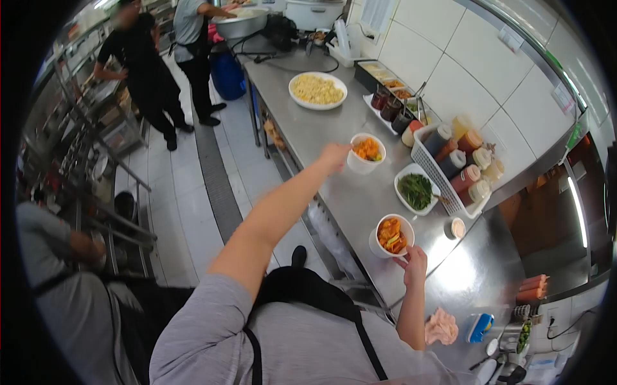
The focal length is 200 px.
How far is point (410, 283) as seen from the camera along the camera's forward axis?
1.273 feet

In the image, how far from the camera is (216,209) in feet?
4.51

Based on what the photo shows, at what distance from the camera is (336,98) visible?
2.321ft

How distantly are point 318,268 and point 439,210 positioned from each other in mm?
946

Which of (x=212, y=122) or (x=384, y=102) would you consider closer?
(x=384, y=102)

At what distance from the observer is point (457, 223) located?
1.832 ft

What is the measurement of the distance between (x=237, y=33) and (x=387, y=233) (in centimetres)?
151.0

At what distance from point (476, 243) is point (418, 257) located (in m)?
0.40

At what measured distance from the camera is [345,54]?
820 millimetres

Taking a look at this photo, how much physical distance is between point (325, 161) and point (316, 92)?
1.343 feet

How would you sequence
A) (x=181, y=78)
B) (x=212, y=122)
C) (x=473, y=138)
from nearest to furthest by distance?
(x=473, y=138) → (x=181, y=78) → (x=212, y=122)

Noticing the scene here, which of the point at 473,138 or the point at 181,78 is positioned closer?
the point at 473,138

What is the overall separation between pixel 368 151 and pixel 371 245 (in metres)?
0.27

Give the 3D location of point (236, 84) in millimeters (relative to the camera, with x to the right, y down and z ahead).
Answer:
(-834, -1074, 1669)

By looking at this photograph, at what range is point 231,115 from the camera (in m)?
1.85

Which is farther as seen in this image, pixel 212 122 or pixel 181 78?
pixel 212 122

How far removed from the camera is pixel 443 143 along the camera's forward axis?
54.1cm

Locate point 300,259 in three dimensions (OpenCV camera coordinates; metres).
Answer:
(-0.115, 0.453, 1.238)

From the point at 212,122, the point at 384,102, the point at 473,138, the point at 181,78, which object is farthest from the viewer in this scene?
the point at 212,122

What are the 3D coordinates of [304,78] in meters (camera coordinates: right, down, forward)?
(-0.059, -0.463, 0.728)

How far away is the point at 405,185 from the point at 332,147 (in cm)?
28.5

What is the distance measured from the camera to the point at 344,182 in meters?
0.61

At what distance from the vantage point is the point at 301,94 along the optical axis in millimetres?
689
